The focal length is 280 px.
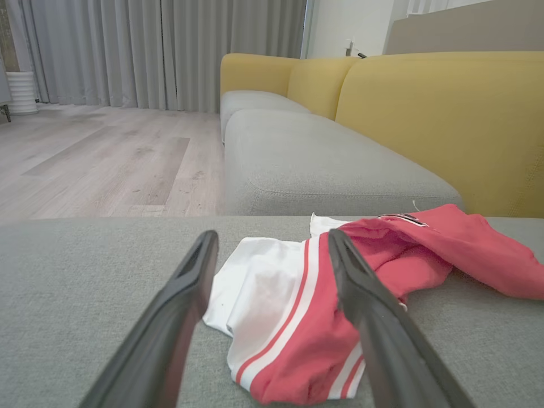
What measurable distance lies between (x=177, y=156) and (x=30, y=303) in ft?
5.338

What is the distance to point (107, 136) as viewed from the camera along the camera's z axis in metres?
2.012

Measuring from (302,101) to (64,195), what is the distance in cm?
164.5

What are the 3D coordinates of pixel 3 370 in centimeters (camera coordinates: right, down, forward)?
(-16.8, 10.4, 15.8)

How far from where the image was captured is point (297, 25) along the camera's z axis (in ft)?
10.492

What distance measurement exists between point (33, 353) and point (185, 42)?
3.530 metres

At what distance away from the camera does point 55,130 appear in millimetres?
2029

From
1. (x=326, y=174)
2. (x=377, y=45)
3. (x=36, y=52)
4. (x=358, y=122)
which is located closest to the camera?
(x=326, y=174)

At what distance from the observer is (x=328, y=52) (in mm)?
2468

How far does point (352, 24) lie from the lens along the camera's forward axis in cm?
205.6

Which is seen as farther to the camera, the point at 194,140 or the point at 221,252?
the point at 194,140

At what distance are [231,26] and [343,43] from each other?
1517 mm

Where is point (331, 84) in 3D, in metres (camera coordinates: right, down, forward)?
(0.340, -0.685, 1.615)

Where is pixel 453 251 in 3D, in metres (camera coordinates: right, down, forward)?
(0.154, 0.040, 0.232)

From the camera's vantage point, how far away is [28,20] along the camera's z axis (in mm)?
2701

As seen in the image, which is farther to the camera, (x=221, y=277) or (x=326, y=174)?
(x=326, y=174)

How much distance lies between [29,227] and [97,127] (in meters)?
2.291

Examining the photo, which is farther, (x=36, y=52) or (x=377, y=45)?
(x=36, y=52)

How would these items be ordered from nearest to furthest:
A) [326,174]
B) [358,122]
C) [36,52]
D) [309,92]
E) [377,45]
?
[326,174] < [358,122] < [377,45] < [309,92] < [36,52]

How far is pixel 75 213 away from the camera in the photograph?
1.022m

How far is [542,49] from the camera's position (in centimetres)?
82.8

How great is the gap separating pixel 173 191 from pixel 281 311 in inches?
46.89

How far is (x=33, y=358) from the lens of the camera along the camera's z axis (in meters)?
0.167
